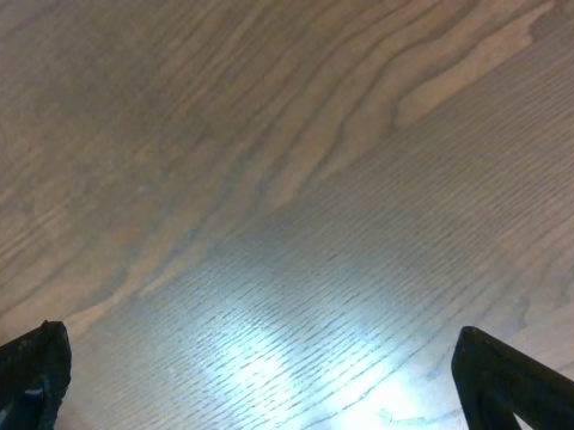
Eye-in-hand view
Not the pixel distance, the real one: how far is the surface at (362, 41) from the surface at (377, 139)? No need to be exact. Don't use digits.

sixty-five millimetres

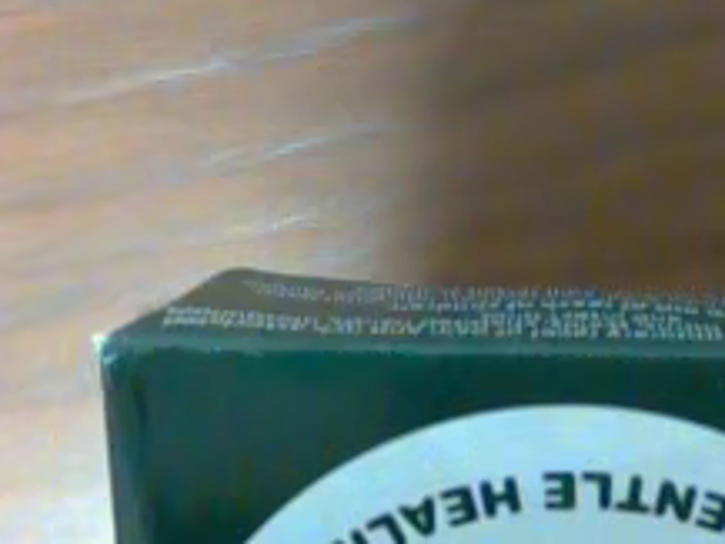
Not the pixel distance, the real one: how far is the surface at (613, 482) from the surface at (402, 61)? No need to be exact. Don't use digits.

seventy-three millimetres

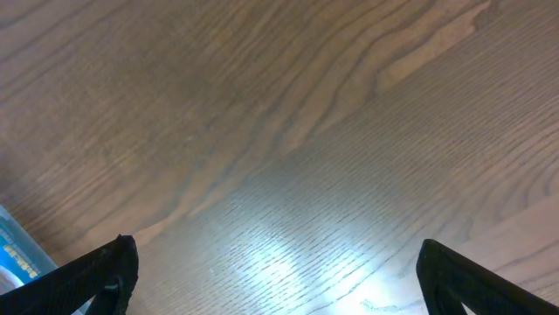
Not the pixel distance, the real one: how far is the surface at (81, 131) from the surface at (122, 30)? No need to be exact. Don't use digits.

one hundred six millimetres

